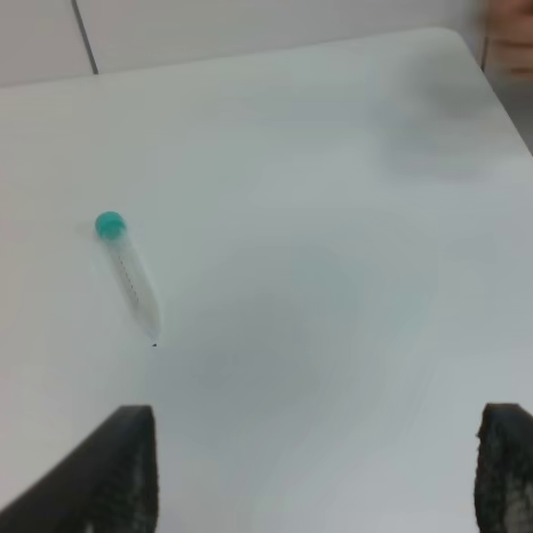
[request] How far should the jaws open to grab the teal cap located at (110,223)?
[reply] about 0.9 inches
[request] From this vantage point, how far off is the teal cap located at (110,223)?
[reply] about 21.2 inches
